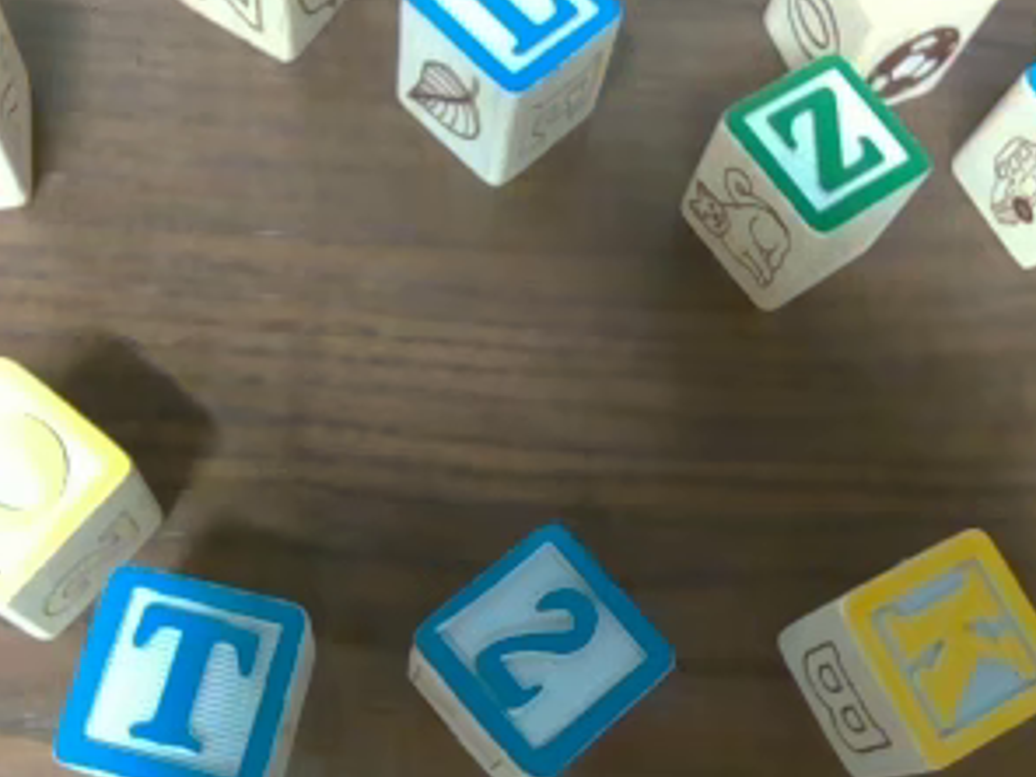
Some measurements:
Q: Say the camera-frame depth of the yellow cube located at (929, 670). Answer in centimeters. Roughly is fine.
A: 18 cm
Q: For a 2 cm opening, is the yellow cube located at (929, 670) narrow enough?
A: No
